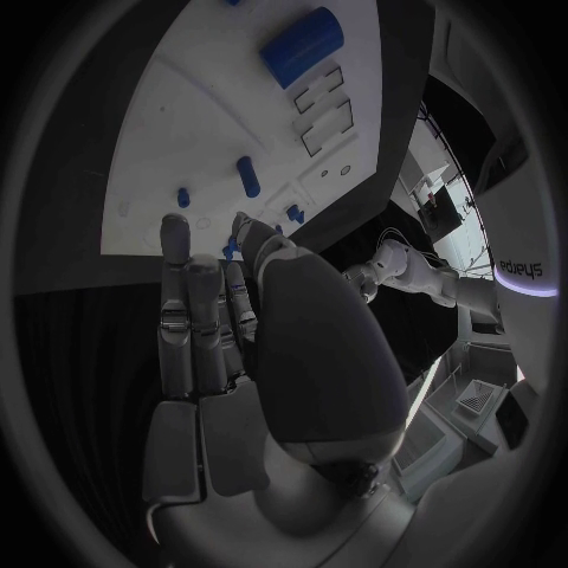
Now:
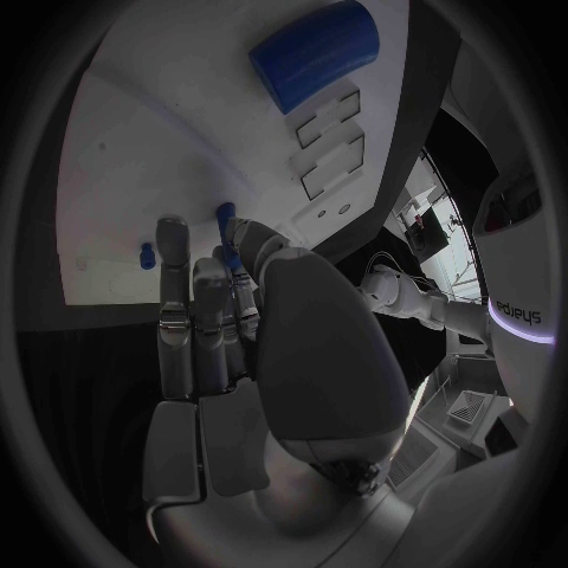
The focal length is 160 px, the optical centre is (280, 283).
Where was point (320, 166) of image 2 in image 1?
[316, 126]
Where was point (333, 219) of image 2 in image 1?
[336, 180]
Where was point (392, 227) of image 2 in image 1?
[405, 205]
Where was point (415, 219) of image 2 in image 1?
[428, 197]
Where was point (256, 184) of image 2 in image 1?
[266, 144]
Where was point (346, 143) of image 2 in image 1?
[335, 107]
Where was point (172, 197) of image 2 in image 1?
[205, 150]
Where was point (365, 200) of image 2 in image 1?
[365, 164]
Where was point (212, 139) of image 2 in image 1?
[234, 109]
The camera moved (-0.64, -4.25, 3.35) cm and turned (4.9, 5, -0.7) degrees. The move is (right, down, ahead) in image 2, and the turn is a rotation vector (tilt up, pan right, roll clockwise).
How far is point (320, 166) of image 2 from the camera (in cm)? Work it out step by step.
Same point in image 1: (316, 126)
Lens distortion: too large to triangulate
Estimated depth ≈ 12.1 cm
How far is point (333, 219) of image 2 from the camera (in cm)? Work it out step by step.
Same point in image 1: (336, 180)
Lens distortion: too large to triangulate
Estimated depth ≈ 26.3 cm
